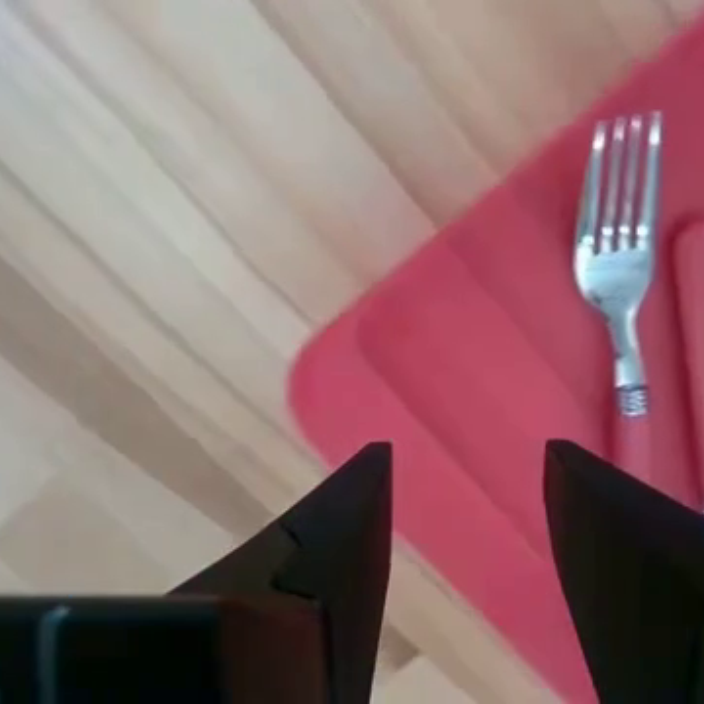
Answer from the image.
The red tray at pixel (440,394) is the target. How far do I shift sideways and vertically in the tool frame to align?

0.3 centimetres to the left, then 3.7 centimetres down

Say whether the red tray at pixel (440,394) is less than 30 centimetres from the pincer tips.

yep

